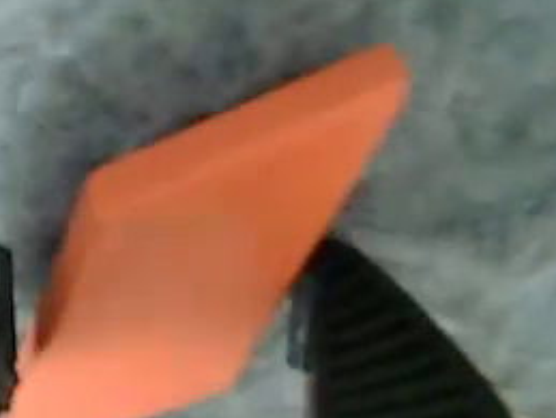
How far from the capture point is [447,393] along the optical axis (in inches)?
3.86

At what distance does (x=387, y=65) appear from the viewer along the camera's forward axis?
0.343 ft

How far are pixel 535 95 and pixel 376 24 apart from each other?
0.069 ft

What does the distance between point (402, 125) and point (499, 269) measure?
27mm

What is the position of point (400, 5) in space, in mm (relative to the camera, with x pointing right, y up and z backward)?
(13, 23, -110)

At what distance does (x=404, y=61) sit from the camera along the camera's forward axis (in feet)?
0.376

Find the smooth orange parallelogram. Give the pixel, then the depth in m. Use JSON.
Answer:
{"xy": [217, 198], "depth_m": 0.107}

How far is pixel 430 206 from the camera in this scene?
12.8 centimetres

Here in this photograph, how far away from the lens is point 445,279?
5.32 inches

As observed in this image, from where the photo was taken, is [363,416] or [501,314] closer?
[363,416]

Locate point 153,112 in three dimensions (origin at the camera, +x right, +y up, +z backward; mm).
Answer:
(-15, 12, -116)

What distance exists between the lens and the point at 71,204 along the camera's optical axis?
124 mm

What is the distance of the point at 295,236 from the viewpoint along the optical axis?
0.116 m

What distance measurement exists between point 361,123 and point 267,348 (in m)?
0.047

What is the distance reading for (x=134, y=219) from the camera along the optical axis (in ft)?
0.346
